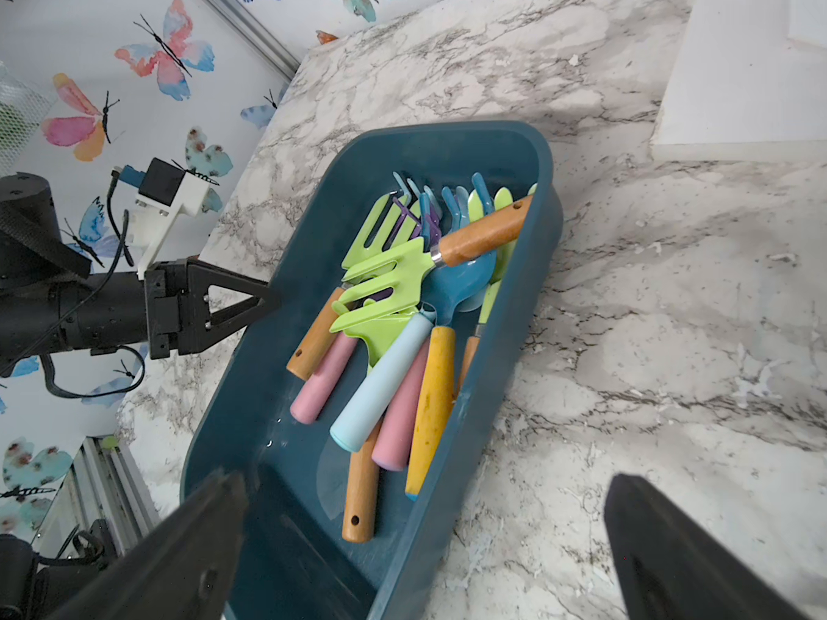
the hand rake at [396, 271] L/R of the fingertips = left
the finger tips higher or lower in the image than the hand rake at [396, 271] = lower
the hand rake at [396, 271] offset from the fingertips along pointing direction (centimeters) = 23.5
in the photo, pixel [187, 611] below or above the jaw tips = below
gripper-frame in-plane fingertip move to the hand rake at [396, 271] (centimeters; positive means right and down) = (-1.6, 6.1)
